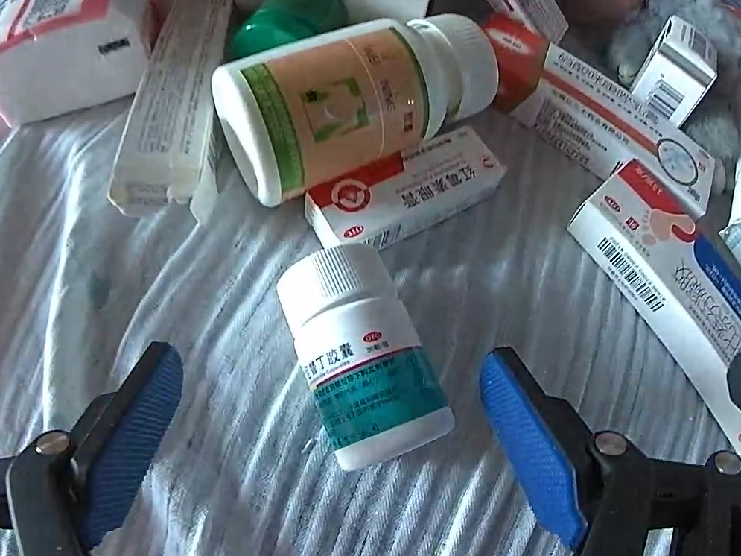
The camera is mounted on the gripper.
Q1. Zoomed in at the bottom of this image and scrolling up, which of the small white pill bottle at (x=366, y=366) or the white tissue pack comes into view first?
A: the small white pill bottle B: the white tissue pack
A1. A

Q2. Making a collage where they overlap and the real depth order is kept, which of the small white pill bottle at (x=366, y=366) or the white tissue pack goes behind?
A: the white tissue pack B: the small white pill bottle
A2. A

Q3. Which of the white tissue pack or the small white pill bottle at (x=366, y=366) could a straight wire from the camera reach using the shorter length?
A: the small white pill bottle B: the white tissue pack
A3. A

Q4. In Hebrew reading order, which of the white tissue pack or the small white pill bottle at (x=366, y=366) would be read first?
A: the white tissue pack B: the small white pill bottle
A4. B

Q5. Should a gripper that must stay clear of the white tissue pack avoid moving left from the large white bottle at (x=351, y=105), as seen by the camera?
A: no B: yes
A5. B

